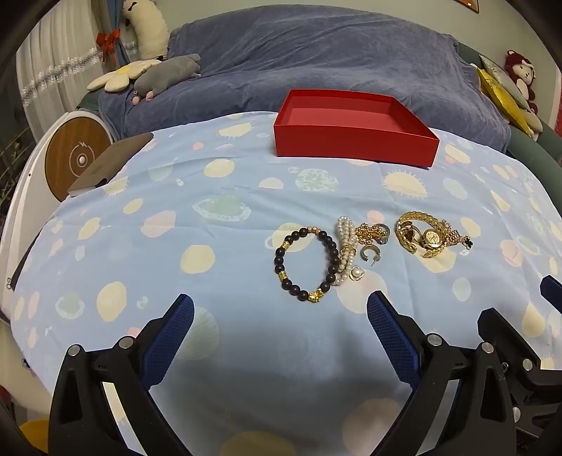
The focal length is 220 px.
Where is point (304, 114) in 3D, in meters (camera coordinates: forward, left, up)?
(0.412, -0.047, 0.260)

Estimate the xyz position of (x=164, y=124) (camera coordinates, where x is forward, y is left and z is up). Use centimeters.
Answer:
(81.8, 55.3, 52.3)

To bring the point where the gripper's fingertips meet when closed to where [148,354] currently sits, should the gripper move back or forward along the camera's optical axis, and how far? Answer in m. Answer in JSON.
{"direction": "back", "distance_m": 0.069}

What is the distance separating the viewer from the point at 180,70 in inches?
33.26

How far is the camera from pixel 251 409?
10.9 cm

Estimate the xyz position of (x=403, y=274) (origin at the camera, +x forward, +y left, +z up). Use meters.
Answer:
(0.168, -0.106, -0.033)

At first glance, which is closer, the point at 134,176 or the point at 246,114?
the point at 134,176

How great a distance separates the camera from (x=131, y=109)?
80.1 centimetres

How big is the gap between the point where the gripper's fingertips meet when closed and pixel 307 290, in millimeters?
41

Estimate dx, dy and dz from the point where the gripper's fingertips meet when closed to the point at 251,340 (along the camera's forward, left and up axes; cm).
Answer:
(1.2, 2.2, -4.0)

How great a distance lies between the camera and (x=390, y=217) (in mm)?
210

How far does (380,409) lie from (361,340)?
0.185 ft

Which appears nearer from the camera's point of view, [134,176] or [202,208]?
[202,208]

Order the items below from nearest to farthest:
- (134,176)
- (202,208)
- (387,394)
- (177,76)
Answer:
1. (387,394)
2. (202,208)
3. (134,176)
4. (177,76)

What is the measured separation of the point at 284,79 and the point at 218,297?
0.881 meters

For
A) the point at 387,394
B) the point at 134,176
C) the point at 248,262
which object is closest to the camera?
the point at 387,394

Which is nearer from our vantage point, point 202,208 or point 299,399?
point 299,399

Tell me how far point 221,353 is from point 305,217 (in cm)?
14.6

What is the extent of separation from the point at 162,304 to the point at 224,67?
134.1cm

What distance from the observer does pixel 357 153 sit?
10.81 inches

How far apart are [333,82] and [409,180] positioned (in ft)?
2.288

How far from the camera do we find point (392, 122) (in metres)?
0.379

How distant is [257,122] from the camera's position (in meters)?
0.395

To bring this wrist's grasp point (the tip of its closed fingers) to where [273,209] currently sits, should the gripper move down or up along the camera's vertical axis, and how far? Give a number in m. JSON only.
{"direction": "up", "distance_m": 0.062}

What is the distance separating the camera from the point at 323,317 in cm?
15.1

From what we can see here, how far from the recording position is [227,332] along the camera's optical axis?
14.7cm

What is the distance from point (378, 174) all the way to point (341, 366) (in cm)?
23.4
